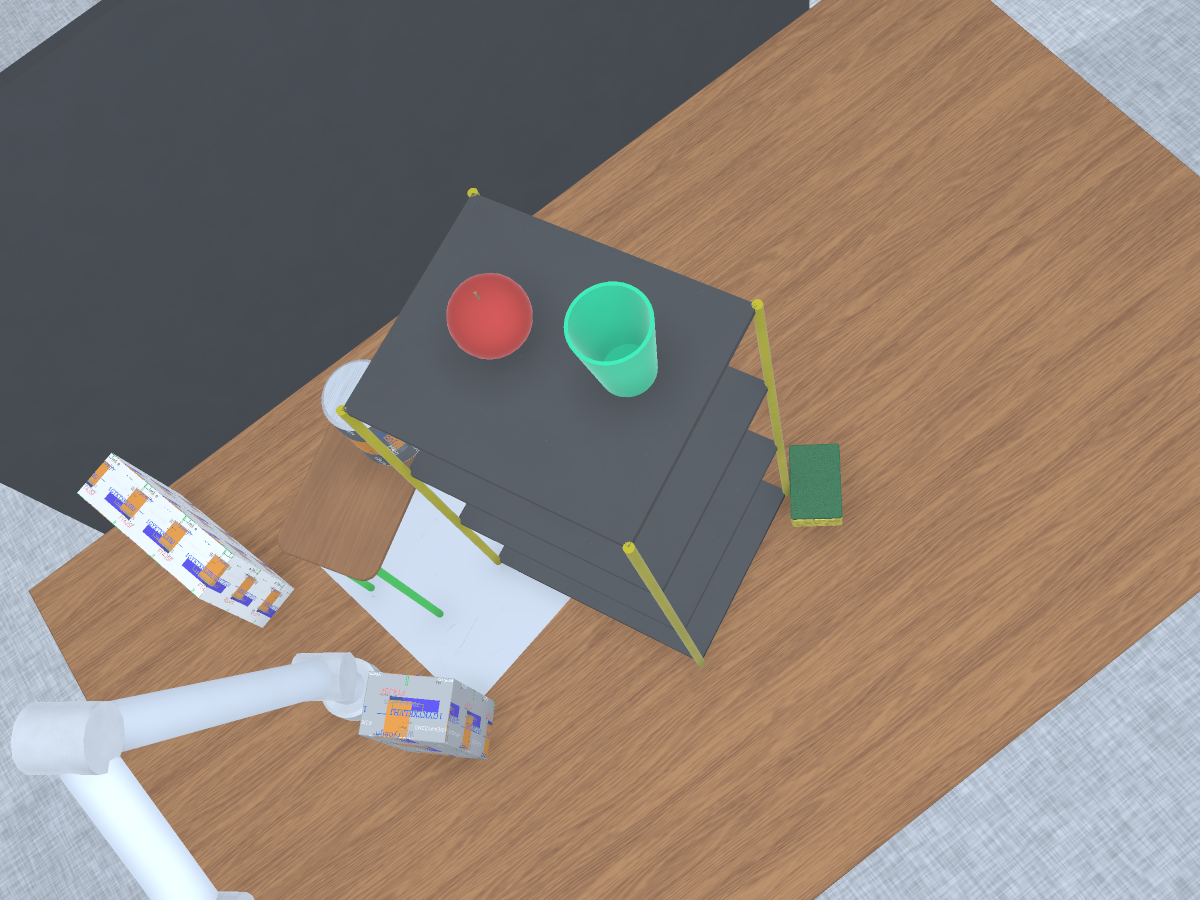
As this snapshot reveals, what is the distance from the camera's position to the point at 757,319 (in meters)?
1.004

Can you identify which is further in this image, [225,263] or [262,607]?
[225,263]

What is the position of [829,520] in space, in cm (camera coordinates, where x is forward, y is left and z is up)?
(140.0, -25.7, -7.9)

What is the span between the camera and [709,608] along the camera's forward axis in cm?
140.8

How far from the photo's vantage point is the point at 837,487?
4.590ft

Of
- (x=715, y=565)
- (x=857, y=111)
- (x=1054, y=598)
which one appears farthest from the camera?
(x=857, y=111)

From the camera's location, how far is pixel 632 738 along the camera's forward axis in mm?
1383

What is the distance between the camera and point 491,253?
3.443 ft

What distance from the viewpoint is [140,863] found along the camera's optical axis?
92.1 cm

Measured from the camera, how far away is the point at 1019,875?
2123mm

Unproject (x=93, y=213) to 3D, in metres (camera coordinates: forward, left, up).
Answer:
(1.513, 0.614, 0.286)

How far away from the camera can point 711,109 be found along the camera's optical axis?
163.8cm

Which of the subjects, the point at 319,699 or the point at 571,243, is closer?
the point at 571,243

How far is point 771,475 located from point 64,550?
72.15 inches

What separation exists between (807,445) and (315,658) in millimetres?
595

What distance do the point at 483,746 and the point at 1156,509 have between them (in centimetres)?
78.3

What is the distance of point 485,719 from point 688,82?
1.162 m
